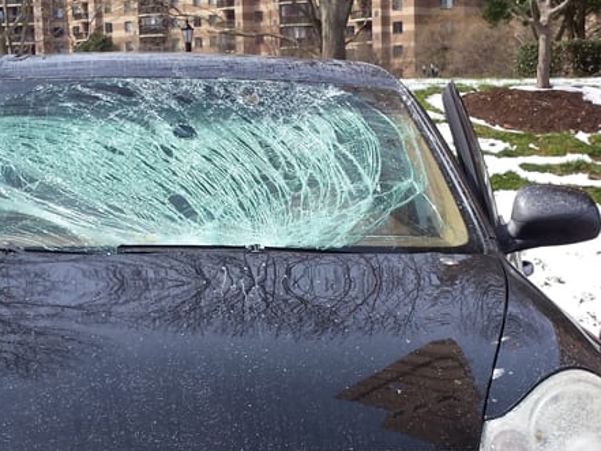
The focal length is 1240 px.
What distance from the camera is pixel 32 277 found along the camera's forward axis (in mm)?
2830

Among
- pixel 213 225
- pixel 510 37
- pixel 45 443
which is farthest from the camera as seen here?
pixel 510 37

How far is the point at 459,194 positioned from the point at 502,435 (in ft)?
4.15

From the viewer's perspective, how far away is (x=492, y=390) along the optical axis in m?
2.37

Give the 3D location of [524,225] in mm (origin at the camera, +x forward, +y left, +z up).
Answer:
(3392, -608, -1)

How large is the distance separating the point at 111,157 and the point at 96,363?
1.24m

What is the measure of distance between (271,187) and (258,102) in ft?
1.59

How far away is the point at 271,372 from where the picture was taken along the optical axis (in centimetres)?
236

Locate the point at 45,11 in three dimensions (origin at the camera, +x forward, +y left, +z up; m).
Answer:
(42.50, 8.62, 7.20)

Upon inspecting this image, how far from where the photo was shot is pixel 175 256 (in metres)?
3.01

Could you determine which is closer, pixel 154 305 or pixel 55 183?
pixel 154 305

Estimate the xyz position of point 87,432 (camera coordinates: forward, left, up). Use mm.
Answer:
(2194, 380, -370)

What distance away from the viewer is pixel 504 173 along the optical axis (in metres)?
10.9

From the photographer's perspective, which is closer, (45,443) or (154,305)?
(45,443)

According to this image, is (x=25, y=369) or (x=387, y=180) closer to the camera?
(x=25, y=369)

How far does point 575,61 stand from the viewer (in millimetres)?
25375

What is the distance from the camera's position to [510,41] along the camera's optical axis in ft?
174

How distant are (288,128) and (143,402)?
1629 mm

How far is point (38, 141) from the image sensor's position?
141 inches

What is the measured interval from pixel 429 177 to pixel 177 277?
100cm

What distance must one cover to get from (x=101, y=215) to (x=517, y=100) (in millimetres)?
10686

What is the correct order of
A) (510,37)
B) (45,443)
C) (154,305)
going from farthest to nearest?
(510,37), (154,305), (45,443)

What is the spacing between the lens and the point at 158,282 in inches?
110
